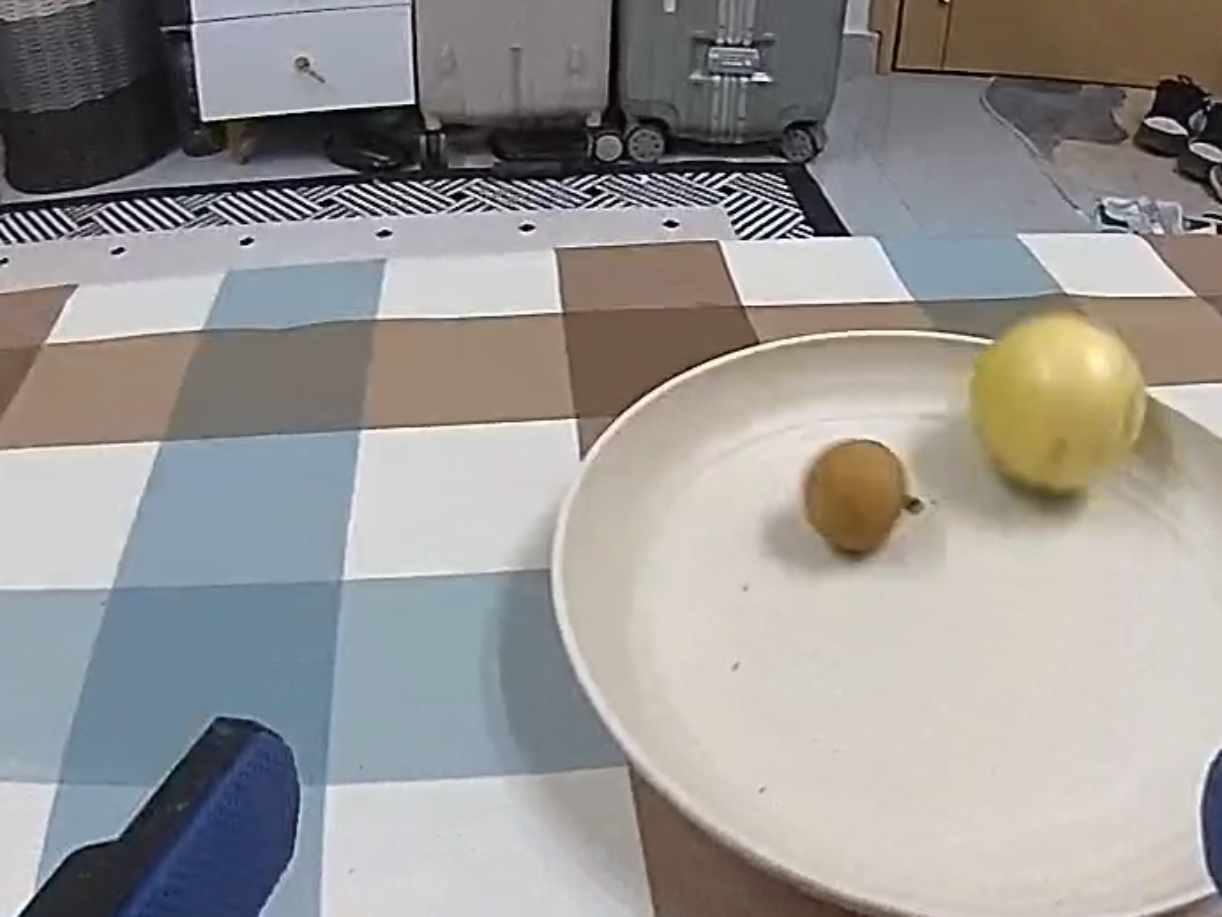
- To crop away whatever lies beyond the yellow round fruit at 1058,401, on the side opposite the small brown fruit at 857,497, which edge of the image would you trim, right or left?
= right
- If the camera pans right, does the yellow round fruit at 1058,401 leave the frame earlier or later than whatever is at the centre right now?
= later
